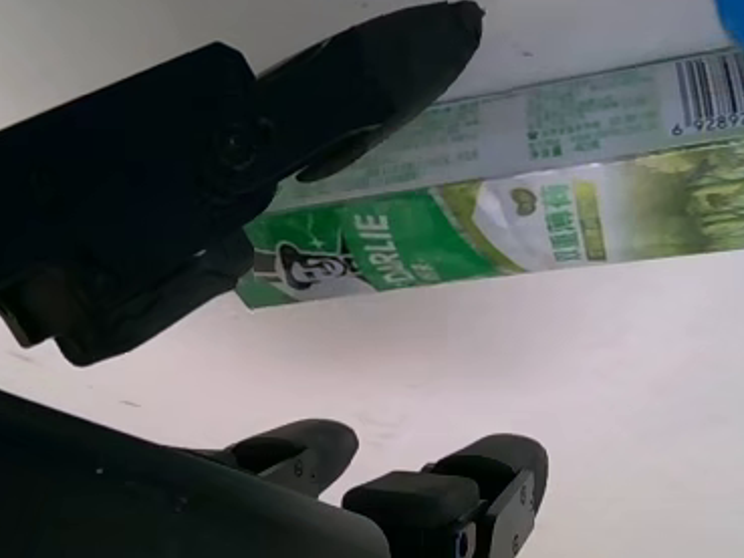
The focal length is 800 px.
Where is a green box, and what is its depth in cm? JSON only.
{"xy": [718, 150], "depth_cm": 15.4}
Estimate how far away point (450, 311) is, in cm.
25.9
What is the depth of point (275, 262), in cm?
19.6
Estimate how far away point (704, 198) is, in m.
0.165
